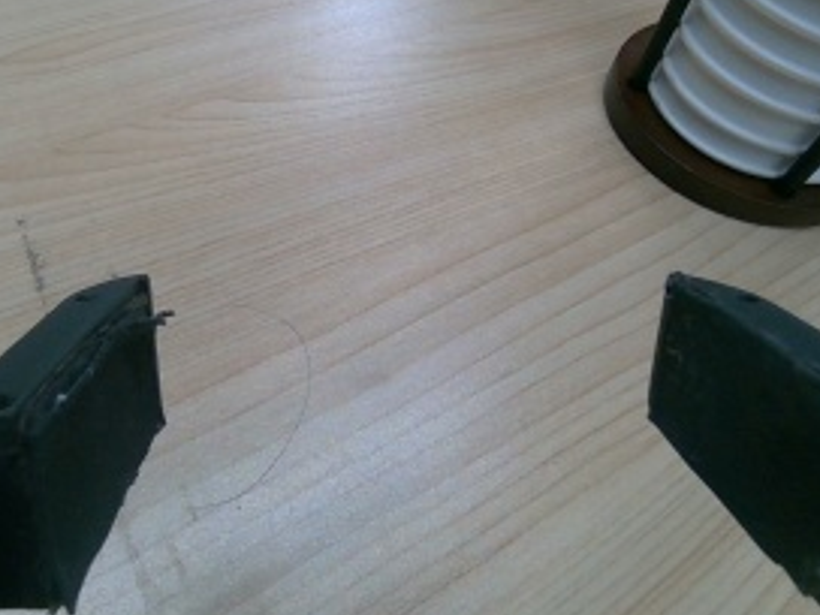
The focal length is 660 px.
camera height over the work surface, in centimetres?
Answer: 16.7 centimetres.
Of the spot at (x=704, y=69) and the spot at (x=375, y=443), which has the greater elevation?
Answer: The spot at (x=704, y=69).
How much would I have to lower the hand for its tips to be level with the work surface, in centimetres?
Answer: 7.0 centimetres.
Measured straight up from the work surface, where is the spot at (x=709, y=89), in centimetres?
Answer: 3.2 centimetres.
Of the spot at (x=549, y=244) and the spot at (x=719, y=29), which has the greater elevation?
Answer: The spot at (x=719, y=29).
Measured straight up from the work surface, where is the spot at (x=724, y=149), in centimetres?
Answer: 1.7 centimetres.
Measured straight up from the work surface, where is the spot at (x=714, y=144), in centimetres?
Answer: 1.7 centimetres.
